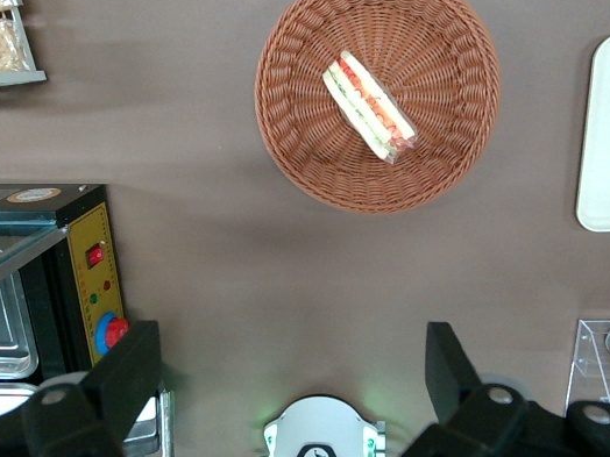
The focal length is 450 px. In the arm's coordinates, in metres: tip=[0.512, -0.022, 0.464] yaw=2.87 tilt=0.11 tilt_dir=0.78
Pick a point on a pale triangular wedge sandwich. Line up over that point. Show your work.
Pale triangular wedge sandwich: at (369, 109)
Spot straight below the gripper: (336, 135)
Gap right in the image ≈ 0.040 m
Gap up in the image ≈ 0.042 m
Image right, in the arm's axes = (cos(yaw), sin(yaw)) = (cos(2.87), sin(2.87)) = (-0.963, 0.268)
Image up, in the arm's axes = (-sin(yaw), cos(yaw)) = (-0.268, -0.963)
Move = gap right × image right + gap up × image up = 0.040 × (-0.963, 0.268) + 0.042 × (-0.268, -0.963) = (-0.050, -0.030) m
Goal = tip + move = (0.512, -0.022) + (-0.050, -0.030) = (0.462, -0.052) m
Distance to move = √((-0.050)² + (-0.030)²) = 0.058 m
Lined up before moving (within 0.02 m)? 0.058 ≥ 0.02, so no
